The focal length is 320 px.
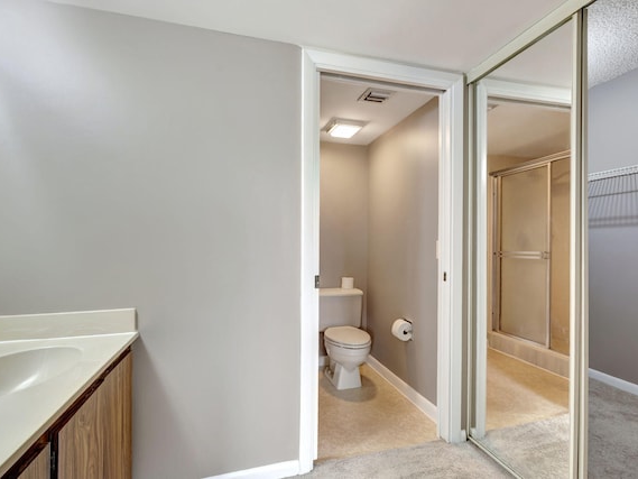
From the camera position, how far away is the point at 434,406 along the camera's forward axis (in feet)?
7.27

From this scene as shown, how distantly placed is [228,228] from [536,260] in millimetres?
1607

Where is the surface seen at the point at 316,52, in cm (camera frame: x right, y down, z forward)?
(-1, -101, 174)

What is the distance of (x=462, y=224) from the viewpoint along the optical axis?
6.51 ft

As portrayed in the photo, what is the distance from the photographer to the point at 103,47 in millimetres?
1500

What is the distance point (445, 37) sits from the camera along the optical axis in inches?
64.2

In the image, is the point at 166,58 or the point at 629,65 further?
the point at 166,58

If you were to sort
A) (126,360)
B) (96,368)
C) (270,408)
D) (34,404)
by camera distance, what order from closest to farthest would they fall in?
(34,404), (96,368), (126,360), (270,408)

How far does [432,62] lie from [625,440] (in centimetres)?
204

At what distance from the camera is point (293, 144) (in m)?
1.74

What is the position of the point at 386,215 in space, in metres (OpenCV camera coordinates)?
(0.64, -0.22, 3.02)

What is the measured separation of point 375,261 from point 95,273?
238 centimetres

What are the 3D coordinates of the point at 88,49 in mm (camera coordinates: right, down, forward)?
(-1047, -860, 1485)

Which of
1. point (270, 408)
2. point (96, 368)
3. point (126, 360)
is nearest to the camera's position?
point (96, 368)

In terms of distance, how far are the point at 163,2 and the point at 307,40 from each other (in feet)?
2.21

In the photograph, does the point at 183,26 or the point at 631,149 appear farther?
the point at 183,26

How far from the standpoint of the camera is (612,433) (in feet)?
4.30

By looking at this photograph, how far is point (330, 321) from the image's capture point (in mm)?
3092

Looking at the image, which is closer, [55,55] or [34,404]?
[34,404]

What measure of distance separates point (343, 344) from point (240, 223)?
4.68 ft

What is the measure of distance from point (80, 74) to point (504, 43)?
2.09 m

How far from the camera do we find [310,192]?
175 centimetres

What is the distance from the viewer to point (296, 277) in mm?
1753
